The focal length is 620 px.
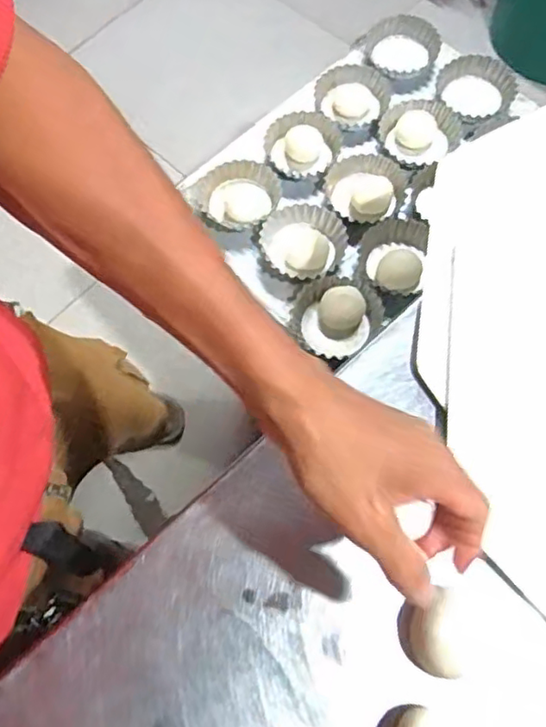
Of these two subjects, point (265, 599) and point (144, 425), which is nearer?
point (265, 599)

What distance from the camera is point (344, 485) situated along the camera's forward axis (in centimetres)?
30.2

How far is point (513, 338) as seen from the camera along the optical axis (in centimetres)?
46.1

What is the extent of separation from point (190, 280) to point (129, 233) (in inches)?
1.43

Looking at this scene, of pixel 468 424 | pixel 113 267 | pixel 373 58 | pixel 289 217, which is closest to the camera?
pixel 113 267

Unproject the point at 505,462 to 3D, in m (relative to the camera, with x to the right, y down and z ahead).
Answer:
(0.154, 0.065, 0.426)

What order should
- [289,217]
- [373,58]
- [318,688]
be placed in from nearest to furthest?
[318,688] → [289,217] → [373,58]

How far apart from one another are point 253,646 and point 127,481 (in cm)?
88.4

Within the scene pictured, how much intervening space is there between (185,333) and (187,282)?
1.07 inches

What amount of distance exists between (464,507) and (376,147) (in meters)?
0.560

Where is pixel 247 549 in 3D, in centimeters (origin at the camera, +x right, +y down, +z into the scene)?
(-1.7, 11.8, 40.4)

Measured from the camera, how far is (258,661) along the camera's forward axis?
1.264 ft

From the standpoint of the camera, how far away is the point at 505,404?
441mm

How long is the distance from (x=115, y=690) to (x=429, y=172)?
63.4 centimetres

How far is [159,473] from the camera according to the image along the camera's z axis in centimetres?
122.7

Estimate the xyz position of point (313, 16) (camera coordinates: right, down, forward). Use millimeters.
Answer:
(116, -993, 1704)

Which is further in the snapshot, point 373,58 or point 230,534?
point 373,58

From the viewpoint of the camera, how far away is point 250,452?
16.87 inches

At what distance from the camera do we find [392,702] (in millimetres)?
377

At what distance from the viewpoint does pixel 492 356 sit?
46.0cm

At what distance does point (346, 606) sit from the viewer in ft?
1.288

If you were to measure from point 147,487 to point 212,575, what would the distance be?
85.8 centimetres

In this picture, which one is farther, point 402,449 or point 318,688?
point 318,688
